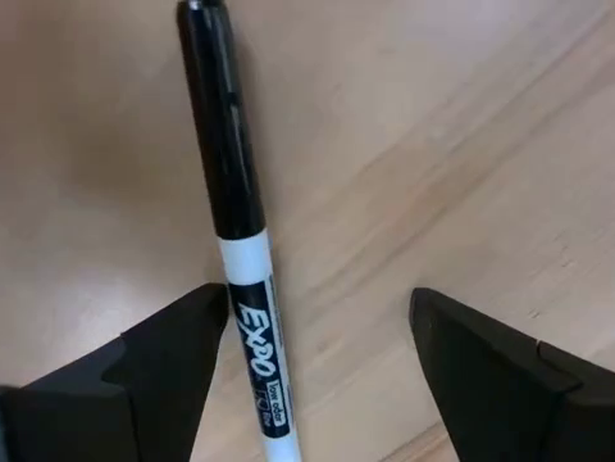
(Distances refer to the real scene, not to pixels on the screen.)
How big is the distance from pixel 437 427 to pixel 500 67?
3.20 inches

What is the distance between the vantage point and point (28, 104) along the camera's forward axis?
62 mm

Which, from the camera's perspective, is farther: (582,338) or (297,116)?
(582,338)

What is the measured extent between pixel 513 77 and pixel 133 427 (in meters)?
0.076

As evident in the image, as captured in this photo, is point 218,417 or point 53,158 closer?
point 53,158

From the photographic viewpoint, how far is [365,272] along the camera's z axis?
80 millimetres

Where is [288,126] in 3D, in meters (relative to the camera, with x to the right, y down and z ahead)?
(-0.003, -0.017, 0.067)

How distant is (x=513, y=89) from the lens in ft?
0.222

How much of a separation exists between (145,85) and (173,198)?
19 millimetres

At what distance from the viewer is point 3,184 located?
2.63 inches

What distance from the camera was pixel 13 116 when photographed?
6.2 centimetres

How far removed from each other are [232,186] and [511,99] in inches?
1.85

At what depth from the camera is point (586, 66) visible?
0.220ft

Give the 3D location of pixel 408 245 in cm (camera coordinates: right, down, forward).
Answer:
(1.9, 0.3, 7.9)

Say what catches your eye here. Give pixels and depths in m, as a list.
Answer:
- wooden worktop [488,153]: 0.072 m
- black marker [232,220]: 0.069 m

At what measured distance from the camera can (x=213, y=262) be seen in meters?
0.077

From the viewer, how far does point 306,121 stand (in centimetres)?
6.7
